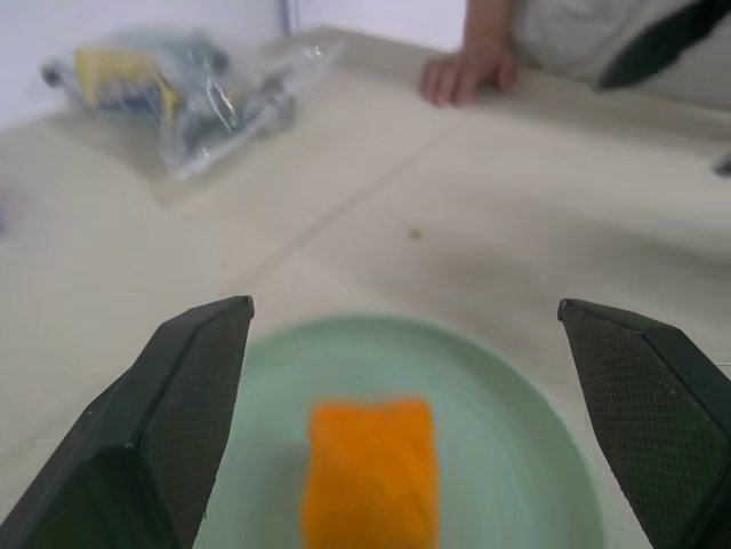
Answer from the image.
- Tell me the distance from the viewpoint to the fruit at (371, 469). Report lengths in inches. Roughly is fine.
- 6 inches.
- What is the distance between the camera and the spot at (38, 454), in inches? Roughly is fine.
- 9 inches.
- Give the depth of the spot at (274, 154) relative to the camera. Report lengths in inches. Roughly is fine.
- 18 inches.
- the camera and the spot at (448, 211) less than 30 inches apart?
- Yes.
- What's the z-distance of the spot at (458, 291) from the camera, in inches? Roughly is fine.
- 12 inches.
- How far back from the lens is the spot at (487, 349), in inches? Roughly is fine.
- 10 inches.
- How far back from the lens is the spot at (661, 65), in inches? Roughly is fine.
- 10 inches.
